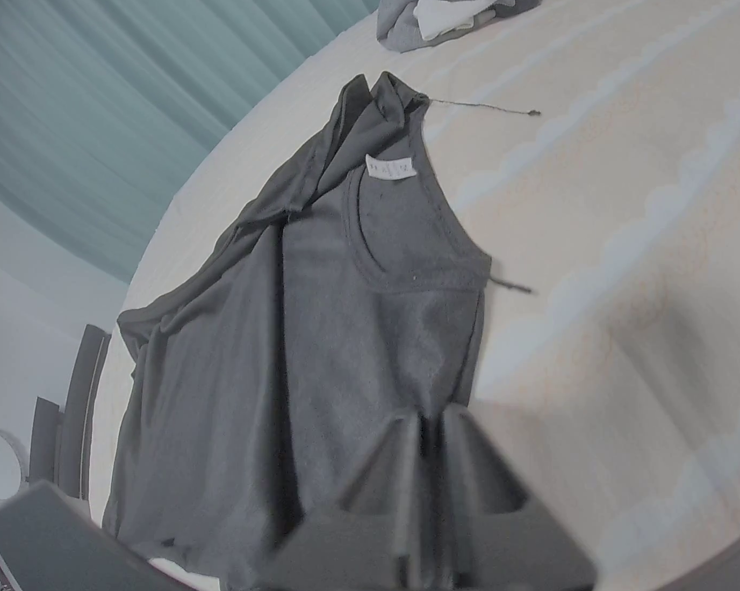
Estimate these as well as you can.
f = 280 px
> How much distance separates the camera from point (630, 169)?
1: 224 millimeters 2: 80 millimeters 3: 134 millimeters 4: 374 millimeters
2: 80 millimeters
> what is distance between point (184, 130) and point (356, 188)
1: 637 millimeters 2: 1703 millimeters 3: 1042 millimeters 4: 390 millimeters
2: 1703 millimeters
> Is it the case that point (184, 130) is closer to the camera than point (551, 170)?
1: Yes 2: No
2: No
